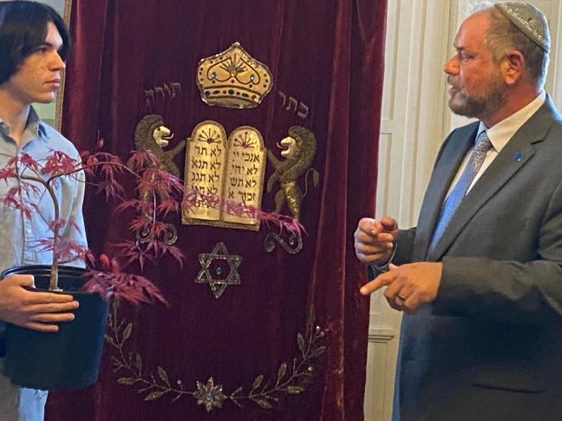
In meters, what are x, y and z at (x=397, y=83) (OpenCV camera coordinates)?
(0.40, -0.44, 3.30)

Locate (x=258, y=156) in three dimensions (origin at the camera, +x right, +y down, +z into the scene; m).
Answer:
(-0.07, -0.16, 2.81)

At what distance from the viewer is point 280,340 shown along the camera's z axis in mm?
2858

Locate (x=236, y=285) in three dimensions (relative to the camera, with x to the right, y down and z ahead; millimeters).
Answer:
(-133, 223, 2829)

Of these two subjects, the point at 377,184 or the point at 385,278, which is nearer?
the point at 385,278

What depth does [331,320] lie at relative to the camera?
9.36 feet

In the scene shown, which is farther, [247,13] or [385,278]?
[247,13]

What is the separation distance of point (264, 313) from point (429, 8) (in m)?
1.22

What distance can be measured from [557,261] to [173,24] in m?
1.38

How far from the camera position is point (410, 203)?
3318 millimetres

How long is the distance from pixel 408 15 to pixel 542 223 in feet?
4.89

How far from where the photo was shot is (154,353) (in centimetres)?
282

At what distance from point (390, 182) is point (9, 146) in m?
1.60

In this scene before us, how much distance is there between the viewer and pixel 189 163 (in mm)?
2801

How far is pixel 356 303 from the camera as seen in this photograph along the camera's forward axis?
9.52 ft

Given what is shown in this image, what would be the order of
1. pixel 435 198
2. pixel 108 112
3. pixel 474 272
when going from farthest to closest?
pixel 108 112 > pixel 435 198 > pixel 474 272

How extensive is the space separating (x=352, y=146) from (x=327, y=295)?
1.48ft

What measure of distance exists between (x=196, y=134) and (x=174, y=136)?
64 millimetres

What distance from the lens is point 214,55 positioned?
2.79m

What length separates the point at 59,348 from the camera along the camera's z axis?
185 cm

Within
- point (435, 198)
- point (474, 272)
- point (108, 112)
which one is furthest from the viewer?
point (108, 112)

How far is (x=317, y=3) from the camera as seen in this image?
9.29 feet
